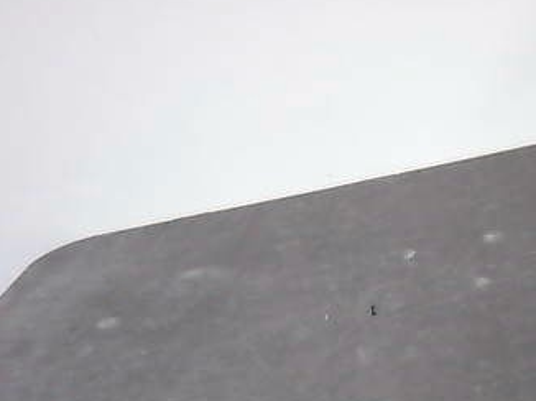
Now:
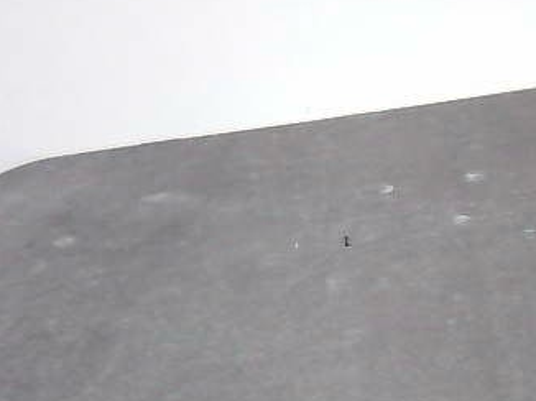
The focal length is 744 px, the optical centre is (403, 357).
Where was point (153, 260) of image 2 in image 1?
[192, 338]
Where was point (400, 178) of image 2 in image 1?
[422, 242]
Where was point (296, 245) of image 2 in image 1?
[326, 317]
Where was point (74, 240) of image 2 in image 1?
[117, 321]
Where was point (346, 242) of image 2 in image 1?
[373, 311]
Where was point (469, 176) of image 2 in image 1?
[487, 237]
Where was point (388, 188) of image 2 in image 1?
[411, 253]
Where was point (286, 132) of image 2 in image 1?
[310, 200]
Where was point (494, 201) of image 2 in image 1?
[513, 262]
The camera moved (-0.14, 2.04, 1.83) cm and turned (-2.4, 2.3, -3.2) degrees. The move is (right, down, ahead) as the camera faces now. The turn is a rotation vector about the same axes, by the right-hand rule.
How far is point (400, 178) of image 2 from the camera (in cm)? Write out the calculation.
Same point in image 1: (422, 242)
Lens distortion: small
Corrected for the turn = (422, 242) rotated by (2.4, -2.3, 3.2) degrees = (399, 210)
Parallax in y = 210 - 178 = 32 px
Pixels from centre = 210 - 357 = -147 px
Depth = (focal length * move down - pixels from centre * move ahead) / parallax = (744 * 2.04 - (-147) * 1.83) / 32 = (1517.76 - (-269.01)) / 32 = 1786.77 / 32 = 55.8 cm
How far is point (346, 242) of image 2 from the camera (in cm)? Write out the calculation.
Same point in image 1: (373, 311)
Lens distortion: small
Corrected for the turn = (373, 311) rotated by (2.4, -2.3, 3.2) degrees = (346, 277)
Parallax in y = 277 - 242 = 35 px
Pixels from centre = 277 - 357 = -80 px
Depth = (focal length * move down - pixels from centre * move ahead) / parallax = (744 * 2.04 - (-80) * 1.83) / 35 = (1517.76 - (-146.4)) / 35 = 1664.16 / 35 = 47.5 cm
